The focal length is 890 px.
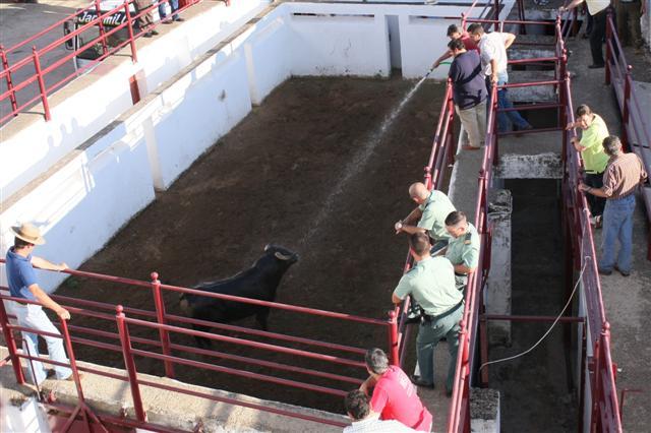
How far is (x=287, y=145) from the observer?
17.8 m

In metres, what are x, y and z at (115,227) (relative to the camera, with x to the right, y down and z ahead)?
(-3.55, 0.18, 15.02)

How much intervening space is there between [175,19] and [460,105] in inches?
310

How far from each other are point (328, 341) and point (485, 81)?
448cm

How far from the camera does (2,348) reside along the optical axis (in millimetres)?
9719

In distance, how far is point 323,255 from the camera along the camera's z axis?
46.4 feet

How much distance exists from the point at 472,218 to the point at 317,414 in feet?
13.4

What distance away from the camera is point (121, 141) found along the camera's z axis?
592 inches

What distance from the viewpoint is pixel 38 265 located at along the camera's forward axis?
8.91 metres

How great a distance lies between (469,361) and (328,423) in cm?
184

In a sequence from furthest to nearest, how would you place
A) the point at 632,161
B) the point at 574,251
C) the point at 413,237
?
the point at 574,251 > the point at 632,161 > the point at 413,237

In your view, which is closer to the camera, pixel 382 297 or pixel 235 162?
pixel 382 297

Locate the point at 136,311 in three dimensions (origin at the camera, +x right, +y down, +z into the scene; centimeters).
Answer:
(-185, 93, 872)

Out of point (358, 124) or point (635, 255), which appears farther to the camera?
point (358, 124)

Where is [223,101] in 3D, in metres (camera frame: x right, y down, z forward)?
(-2.07, -2.34, 18.03)

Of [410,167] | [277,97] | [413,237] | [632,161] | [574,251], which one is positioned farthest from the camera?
[277,97]

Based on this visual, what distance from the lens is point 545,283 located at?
15.3m

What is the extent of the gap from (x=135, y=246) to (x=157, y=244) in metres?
0.35

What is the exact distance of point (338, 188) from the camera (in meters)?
16.1

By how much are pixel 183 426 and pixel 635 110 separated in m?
9.06

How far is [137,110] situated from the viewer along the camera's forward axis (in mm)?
15289

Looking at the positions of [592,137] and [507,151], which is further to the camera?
[507,151]

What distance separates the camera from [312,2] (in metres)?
20.5
